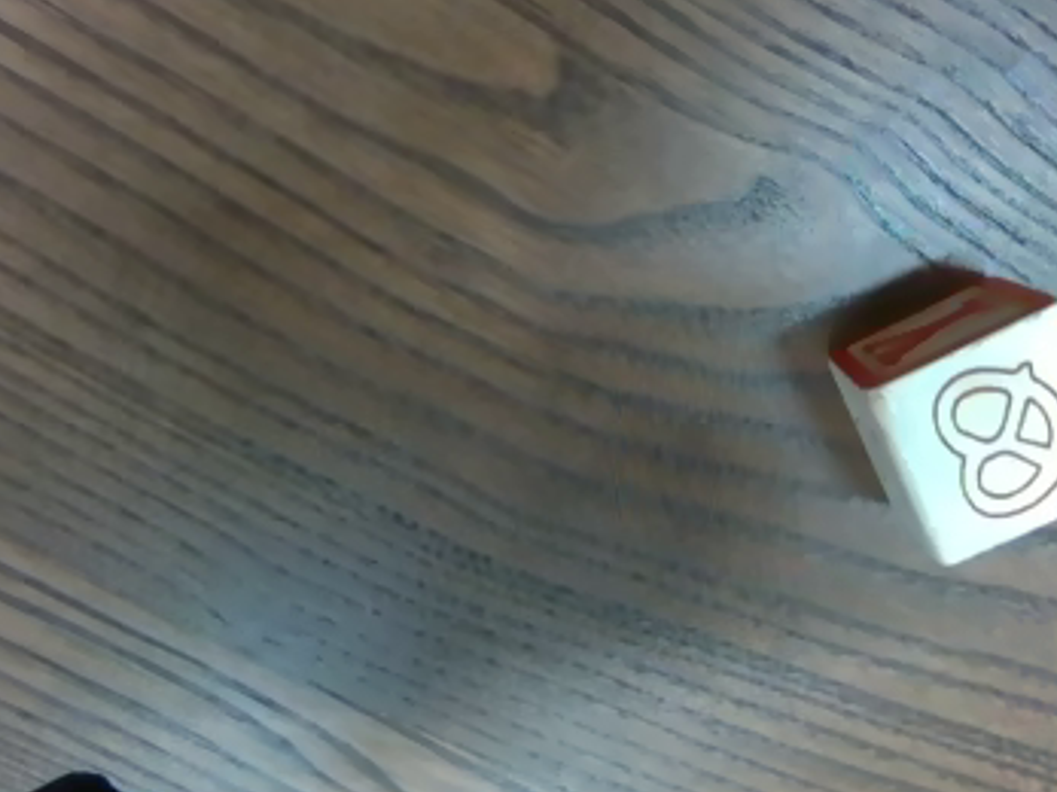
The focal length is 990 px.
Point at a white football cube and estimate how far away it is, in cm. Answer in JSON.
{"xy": [964, 382], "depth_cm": 13.8}
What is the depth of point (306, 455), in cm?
17.5
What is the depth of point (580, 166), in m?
0.159
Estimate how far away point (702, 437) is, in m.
0.173
